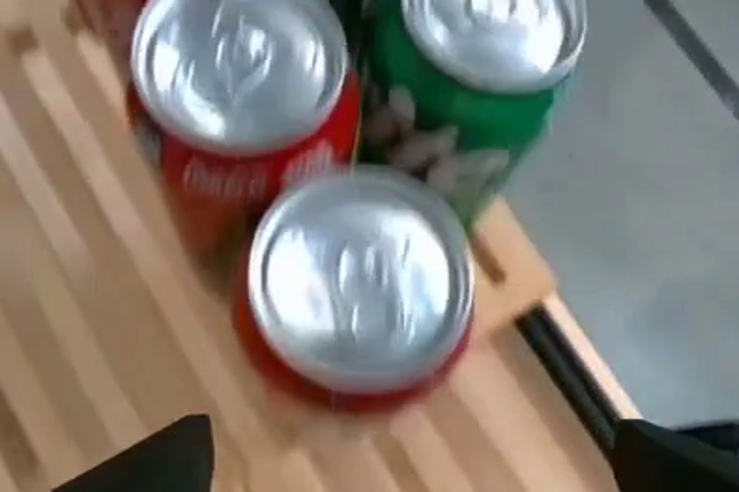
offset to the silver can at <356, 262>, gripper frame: Left: 0.6 inches / up: 0.9 inches / forward: 1.7 inches
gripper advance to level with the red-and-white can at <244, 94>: 2.6 inches
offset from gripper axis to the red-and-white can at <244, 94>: Left: 1.7 inches / up: 2.3 inches
